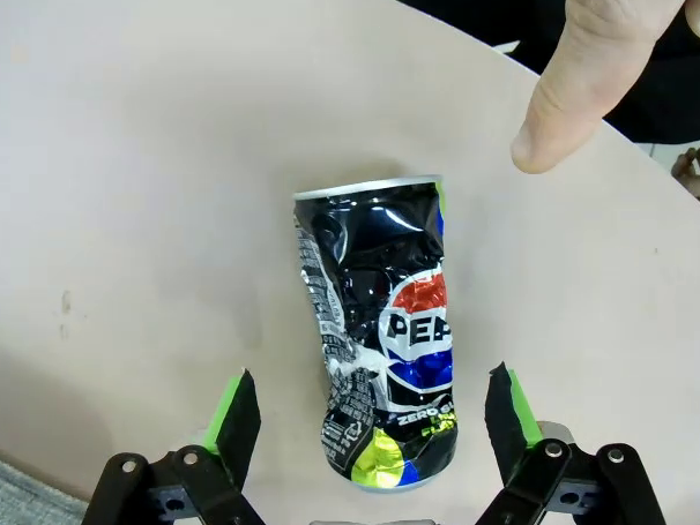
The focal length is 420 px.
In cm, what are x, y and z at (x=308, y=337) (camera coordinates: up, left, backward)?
(-3.1, 1.7, -17.3)

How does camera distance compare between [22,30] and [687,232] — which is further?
[687,232]

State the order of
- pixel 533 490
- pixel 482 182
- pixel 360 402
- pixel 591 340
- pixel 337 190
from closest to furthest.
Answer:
1. pixel 533 490
2. pixel 337 190
3. pixel 360 402
4. pixel 482 182
5. pixel 591 340

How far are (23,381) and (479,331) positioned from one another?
222 millimetres

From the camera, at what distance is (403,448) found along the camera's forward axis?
0.14 metres

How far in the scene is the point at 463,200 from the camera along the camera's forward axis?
17.5 cm

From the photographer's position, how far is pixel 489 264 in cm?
18.2

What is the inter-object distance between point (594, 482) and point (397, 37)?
173 mm

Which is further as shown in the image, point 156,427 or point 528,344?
point 528,344

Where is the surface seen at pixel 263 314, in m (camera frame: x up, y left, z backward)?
(-0.021, 0.035, -0.168)

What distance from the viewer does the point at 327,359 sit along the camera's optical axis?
6.50 inches

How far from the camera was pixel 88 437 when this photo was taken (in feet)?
0.53

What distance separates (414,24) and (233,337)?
15.4 centimetres

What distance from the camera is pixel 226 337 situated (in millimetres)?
167

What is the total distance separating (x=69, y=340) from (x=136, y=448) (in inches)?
2.35

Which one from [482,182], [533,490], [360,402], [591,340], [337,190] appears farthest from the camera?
[591,340]

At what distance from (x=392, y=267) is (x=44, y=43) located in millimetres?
180

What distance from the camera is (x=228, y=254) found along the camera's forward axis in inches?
6.39

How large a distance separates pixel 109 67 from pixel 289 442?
0.602 feet

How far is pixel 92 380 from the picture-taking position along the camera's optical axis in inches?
6.29

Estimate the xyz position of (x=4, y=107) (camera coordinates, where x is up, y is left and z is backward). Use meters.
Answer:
(0.071, 0.156, -0.133)

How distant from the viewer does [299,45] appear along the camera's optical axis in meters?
0.15

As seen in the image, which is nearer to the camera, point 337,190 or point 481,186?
point 337,190
